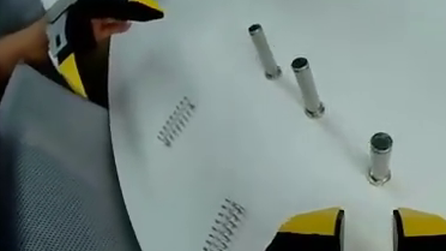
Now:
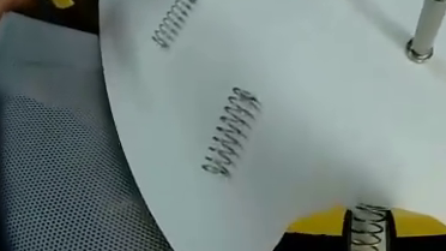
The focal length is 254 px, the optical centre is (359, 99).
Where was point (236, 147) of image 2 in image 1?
[228, 243]
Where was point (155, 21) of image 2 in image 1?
[159, 121]
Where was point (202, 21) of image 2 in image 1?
[199, 128]
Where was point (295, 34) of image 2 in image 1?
[275, 156]
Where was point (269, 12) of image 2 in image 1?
[255, 132]
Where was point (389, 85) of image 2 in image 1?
[350, 205]
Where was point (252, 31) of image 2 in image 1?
[241, 149]
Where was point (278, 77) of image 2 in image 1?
[261, 193]
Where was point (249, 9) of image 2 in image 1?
[239, 126]
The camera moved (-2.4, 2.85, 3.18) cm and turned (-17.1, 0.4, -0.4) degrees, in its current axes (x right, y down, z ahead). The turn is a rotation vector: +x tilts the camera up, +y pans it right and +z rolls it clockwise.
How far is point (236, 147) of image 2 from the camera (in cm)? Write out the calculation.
Match in image 1: (228, 243)
Lens distortion: too large to triangulate
Depth by eye ≈ 13.1 cm
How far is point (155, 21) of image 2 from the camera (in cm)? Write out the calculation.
Match in image 1: (159, 121)
Lens distortion: too large to triangulate
Depth by eye ≈ 16.8 cm
